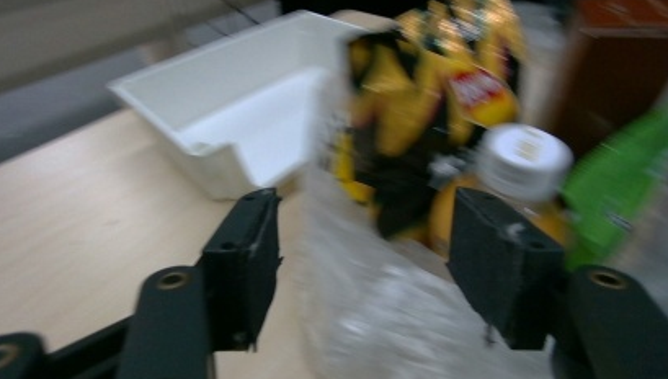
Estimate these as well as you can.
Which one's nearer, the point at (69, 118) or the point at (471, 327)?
The point at (471, 327).
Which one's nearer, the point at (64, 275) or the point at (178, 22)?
The point at (64, 275).
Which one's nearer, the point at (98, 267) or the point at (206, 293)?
The point at (206, 293).
